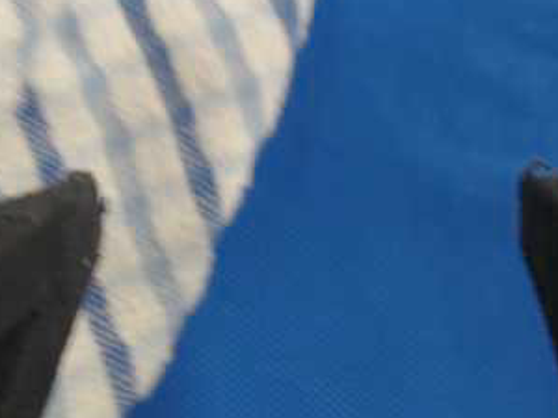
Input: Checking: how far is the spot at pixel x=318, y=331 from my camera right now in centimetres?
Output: It's about 23.0 centimeters away.
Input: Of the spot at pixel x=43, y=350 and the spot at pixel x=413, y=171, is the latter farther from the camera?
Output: Yes
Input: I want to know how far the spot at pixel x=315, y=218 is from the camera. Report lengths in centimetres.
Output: Maybe 23.4 centimeters.
